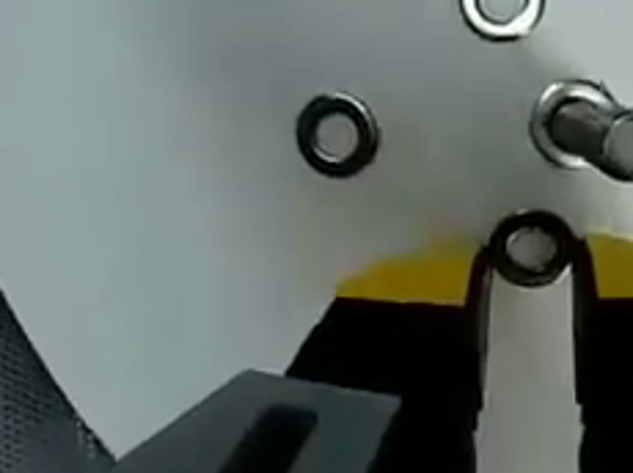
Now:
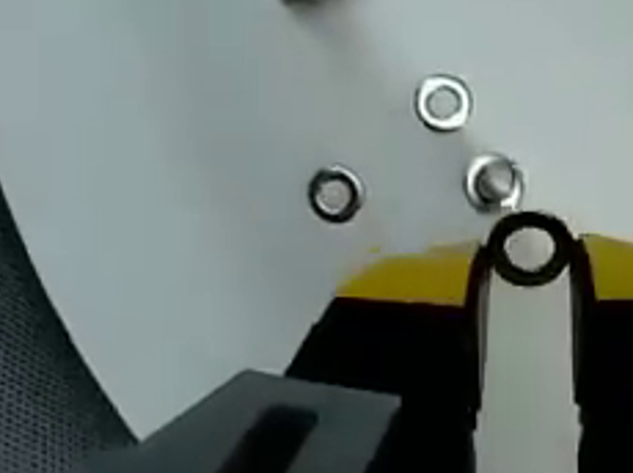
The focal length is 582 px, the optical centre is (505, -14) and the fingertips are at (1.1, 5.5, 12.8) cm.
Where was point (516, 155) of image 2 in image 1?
[603, 79]
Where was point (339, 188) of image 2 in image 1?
[344, 126]
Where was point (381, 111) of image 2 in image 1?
[408, 13]
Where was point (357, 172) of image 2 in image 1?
[367, 102]
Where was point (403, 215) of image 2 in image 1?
[434, 167]
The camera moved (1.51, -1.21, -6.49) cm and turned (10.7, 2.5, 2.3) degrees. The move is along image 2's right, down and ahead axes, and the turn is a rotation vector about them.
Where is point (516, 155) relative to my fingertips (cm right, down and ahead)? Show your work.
Match in image 1: (603, 79)
Lens distortion: small
With the camera's turn undone = (603, 79) rotated by (-10.7, -2.5, -2.3) degrees = (587, 190)
Shift in x = 587 - 516 = 71 px
Pixels from centre = 587 - 505 = 82 px
Depth = (focal length · move right - pixels from centre · move ahead) / shift = (582 · 1.51 - 82 · (-6.49)) / 71 = (878.82 - (-532.18)) / 71 = 1411 / 71 = 19.9 cm
Right of the camera ≈ 0.4 cm
Down from the camera ≈ 6.0 cm
Offset = (right, down, depth) - fingertips = (0.4, 6.0, 19.9) - (1.1, 5.5, 12.8) = (-0.7, 0.5, 7.1) cm
Between the fingers? no
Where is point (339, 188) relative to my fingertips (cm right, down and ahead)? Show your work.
Match in image 1: (344, 126)
Lens distortion: too large to triangulate
Depth by eye ≈ 18.4 cm
Right of the camera ≈ -5.6 cm
Down from the camera ≈ 6.9 cm
Offset = (right, down, depth) - fingertips = (-5.6, 6.9, 18.4) - (1.1, 5.5, 12.8) = (-6.7, 1.4, 5.6) cm
Between the fingers? no
